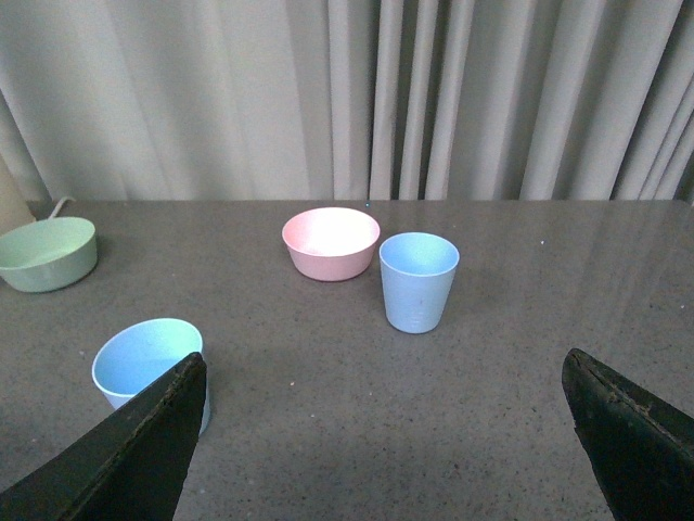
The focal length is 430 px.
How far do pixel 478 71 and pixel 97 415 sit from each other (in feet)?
2.028

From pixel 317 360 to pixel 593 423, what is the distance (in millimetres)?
341

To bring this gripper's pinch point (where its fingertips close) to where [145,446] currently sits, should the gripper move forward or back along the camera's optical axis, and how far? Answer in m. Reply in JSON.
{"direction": "back", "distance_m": 0.027}

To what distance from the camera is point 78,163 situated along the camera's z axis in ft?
2.338

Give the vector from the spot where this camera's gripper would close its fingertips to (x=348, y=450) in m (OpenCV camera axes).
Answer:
(-0.007, 0.121, 0.234)

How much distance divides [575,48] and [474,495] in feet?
1.871

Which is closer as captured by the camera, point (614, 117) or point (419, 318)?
point (419, 318)

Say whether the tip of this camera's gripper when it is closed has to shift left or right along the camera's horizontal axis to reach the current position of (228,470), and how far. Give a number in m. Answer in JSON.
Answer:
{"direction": "left", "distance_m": 0.097}

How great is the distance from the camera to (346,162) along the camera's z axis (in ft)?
2.210

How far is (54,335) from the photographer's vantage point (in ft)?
1.477

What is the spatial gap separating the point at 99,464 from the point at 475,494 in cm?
30.2

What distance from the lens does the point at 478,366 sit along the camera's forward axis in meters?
0.407

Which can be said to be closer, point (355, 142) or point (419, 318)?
point (419, 318)

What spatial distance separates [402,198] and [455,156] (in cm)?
10.7

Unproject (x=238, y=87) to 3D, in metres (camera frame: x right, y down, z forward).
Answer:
(-0.159, -0.259, 0.625)

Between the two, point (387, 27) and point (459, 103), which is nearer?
point (387, 27)

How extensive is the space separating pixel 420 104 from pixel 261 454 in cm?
50.4

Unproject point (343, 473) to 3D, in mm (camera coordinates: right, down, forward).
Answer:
(-3, 154, 318)

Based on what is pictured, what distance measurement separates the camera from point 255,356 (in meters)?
0.421

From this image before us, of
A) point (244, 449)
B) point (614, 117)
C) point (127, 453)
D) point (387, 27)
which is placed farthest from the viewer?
point (614, 117)

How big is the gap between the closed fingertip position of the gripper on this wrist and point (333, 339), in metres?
0.345

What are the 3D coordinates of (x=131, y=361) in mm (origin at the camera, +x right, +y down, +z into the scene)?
(-172, 77, 343)

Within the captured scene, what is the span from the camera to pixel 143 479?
7.4 centimetres

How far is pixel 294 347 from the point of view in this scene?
16.97 inches

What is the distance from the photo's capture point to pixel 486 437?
13.47 inches

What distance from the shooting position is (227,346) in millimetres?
434

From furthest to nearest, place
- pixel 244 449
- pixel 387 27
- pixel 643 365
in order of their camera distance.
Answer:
pixel 387 27
pixel 643 365
pixel 244 449
